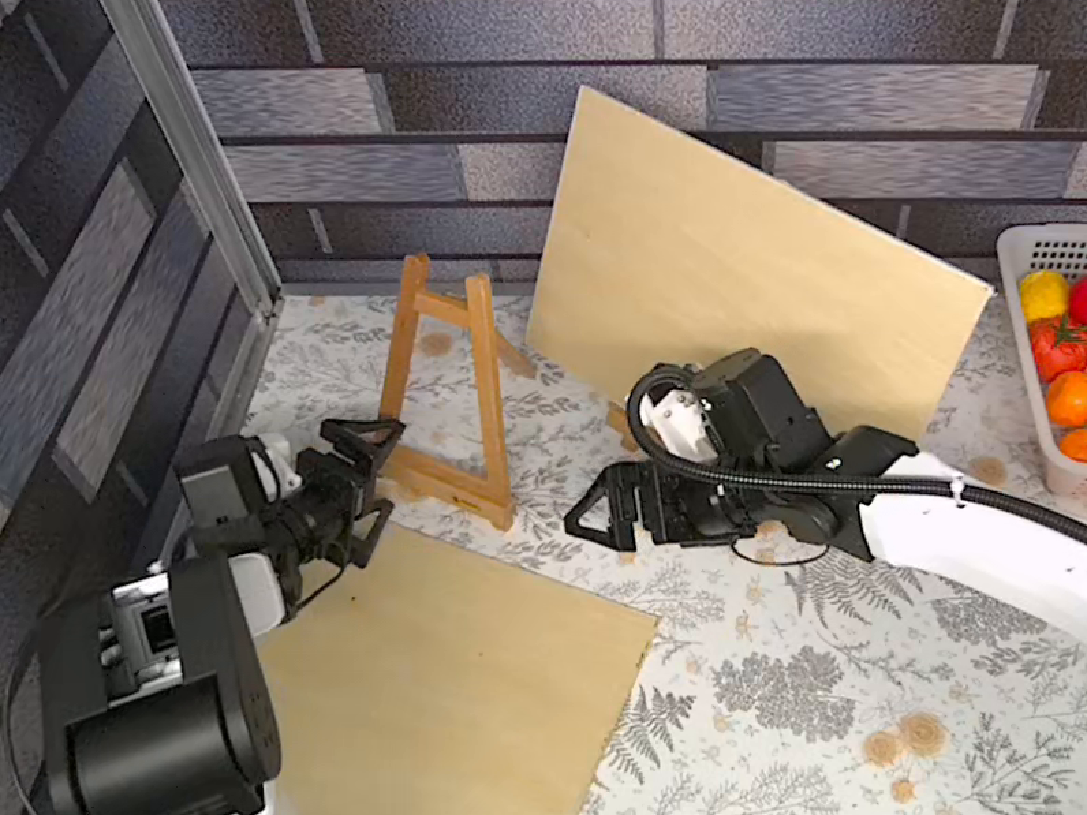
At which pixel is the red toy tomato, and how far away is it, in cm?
(1057, 354), 109.1 cm
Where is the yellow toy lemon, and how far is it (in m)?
(1042, 295), 1.137 m
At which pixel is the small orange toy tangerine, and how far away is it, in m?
(1074, 397), 1.057 m
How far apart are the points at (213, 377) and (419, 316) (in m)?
0.387
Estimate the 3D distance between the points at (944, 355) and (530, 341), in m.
0.476
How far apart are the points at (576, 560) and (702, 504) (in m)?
0.296
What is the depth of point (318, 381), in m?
1.144
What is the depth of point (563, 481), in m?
1.060
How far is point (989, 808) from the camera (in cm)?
84.8
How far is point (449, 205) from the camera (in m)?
1.173
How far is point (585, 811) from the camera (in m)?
0.843
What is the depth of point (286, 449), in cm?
92.2
